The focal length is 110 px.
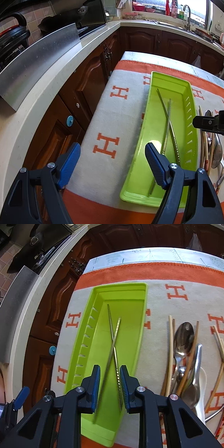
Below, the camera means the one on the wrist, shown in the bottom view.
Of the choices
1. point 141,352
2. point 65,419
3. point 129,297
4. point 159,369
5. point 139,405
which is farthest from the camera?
point 129,297

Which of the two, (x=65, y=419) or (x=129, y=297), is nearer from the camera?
(x=65, y=419)

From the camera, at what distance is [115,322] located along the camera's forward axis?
0.226 m

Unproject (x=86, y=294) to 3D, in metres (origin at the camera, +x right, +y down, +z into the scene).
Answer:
(-0.072, -0.120, 0.293)

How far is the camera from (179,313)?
0.182 m

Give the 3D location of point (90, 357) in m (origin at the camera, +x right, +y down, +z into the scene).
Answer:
(-0.046, 0.044, 0.224)

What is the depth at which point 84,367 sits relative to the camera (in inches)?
8.46

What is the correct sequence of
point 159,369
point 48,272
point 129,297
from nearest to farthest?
point 159,369
point 129,297
point 48,272

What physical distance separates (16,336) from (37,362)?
4.90 inches

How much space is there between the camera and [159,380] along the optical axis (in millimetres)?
163

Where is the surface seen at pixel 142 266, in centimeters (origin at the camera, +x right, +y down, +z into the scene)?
(8.4, -19.4, 25.1)

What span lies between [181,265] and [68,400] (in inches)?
13.94

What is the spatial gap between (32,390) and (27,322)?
0.237 meters

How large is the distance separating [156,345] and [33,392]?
0.418 metres

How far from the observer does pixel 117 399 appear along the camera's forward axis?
0.582 ft

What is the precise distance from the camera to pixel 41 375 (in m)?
0.328

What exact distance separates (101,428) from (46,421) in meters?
0.186

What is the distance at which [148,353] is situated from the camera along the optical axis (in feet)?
0.607

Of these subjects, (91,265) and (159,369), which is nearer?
(159,369)

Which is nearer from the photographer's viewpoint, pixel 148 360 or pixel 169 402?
pixel 169 402

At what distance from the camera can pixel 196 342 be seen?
0.144m

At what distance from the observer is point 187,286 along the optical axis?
0.188 meters

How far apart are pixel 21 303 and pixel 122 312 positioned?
347 mm
